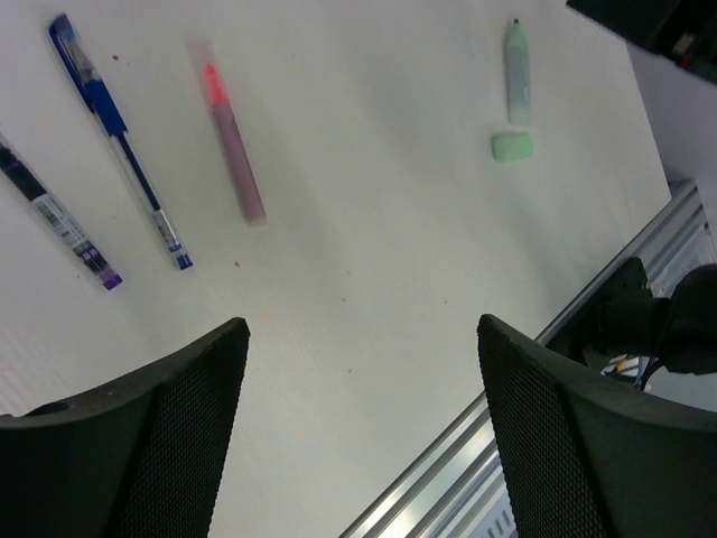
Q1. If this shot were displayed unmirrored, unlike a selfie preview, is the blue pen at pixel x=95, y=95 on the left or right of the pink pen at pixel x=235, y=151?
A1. Left.

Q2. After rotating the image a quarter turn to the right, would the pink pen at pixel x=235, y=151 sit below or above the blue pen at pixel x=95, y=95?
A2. Below.

